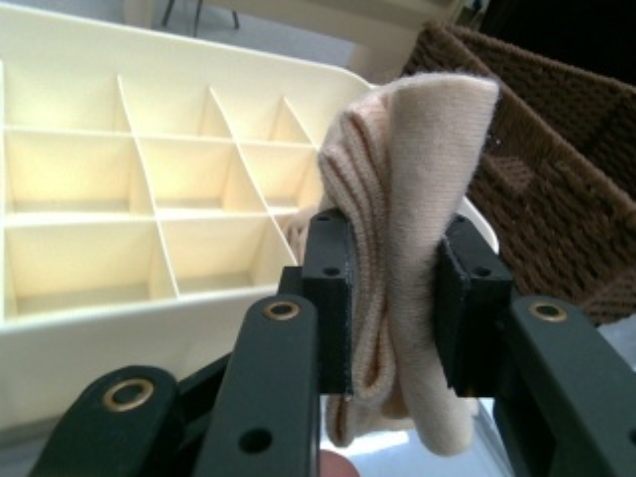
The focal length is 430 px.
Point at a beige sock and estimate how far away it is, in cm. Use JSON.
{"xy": [404, 144], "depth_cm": 9.0}
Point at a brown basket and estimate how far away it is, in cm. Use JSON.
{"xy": [621, 203], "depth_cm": 25.0}
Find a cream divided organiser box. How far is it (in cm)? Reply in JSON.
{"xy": [122, 140], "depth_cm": 22.8}
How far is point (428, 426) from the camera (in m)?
0.102
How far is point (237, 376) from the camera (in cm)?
5.7
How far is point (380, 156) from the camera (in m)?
0.096
